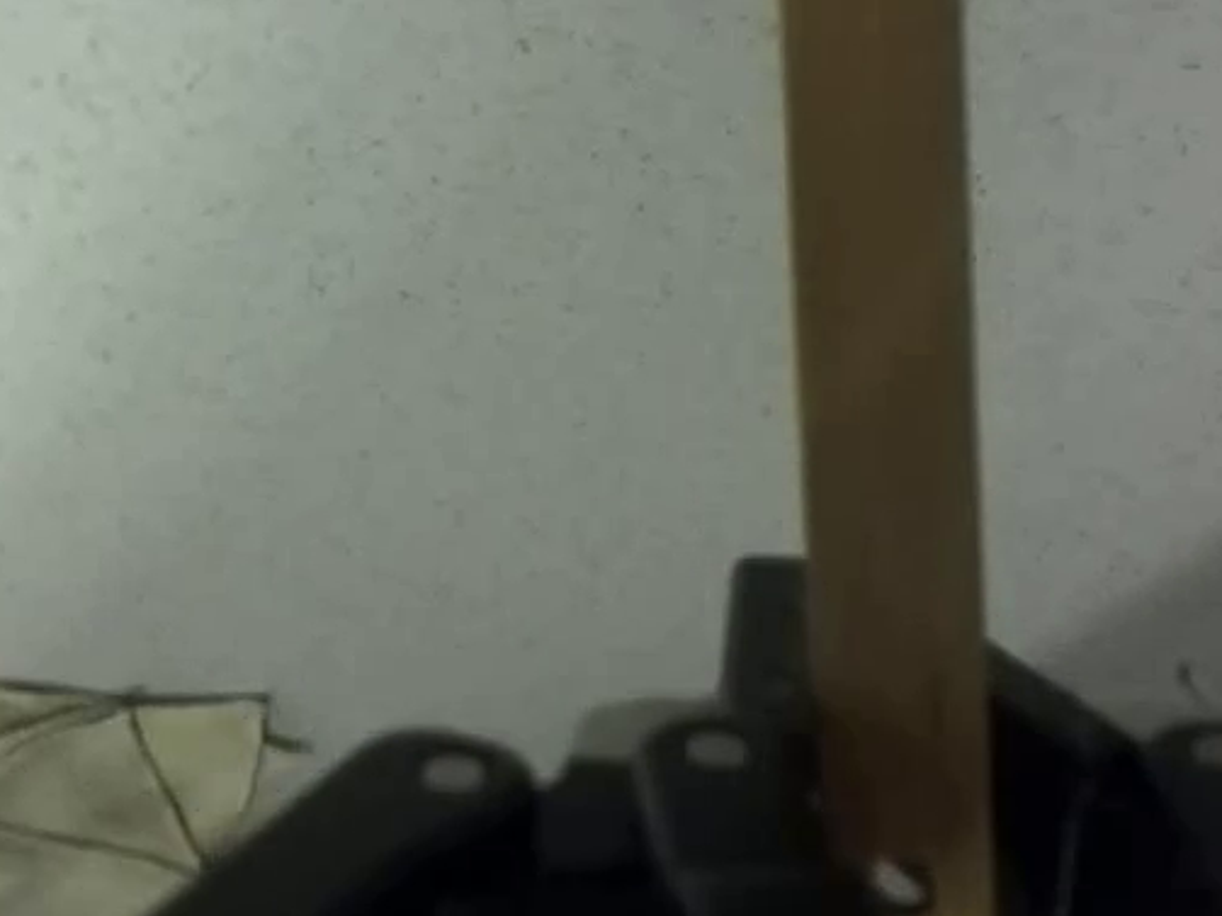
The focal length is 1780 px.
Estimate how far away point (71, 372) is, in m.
0.438
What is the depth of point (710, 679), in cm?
57.2
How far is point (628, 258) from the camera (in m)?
0.423
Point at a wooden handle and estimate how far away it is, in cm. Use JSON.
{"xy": [887, 773], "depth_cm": 12.8}
